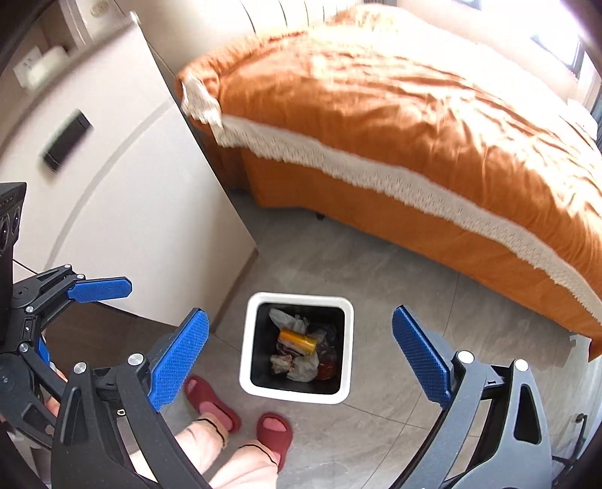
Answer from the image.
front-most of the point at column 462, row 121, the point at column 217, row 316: point at column 462, row 121
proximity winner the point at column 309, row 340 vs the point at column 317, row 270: point at column 309, row 340
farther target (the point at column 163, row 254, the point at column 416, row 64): point at column 416, row 64
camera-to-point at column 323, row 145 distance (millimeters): 435
